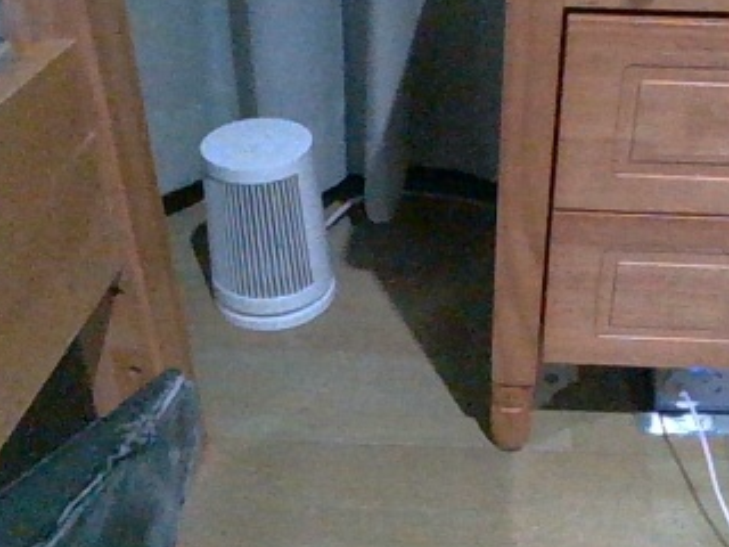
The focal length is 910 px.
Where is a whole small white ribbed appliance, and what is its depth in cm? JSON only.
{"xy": [265, 213], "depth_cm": 88.0}
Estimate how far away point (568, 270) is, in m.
0.715
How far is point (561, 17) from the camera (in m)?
0.597
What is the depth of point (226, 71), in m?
0.995
